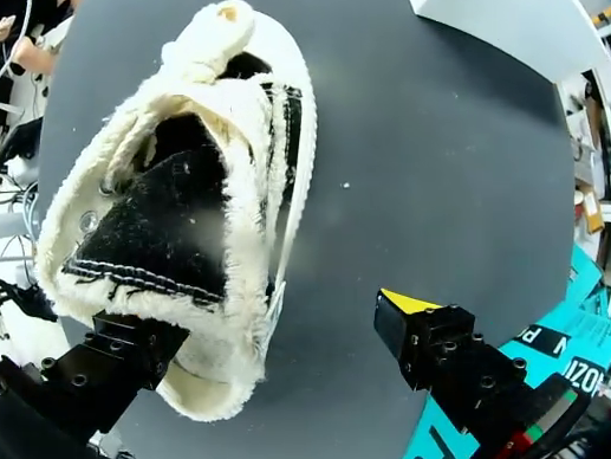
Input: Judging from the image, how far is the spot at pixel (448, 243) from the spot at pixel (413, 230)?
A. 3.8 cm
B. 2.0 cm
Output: A.
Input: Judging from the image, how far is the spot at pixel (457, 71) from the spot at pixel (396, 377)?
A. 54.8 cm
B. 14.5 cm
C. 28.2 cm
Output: C.
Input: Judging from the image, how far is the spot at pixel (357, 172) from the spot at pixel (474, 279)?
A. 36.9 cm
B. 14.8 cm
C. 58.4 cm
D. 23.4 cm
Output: B.
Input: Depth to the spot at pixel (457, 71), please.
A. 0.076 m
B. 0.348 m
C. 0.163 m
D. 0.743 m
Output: C.
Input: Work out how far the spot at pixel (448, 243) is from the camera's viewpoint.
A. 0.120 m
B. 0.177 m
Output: B.
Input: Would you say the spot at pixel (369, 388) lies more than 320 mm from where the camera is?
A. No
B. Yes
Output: A.
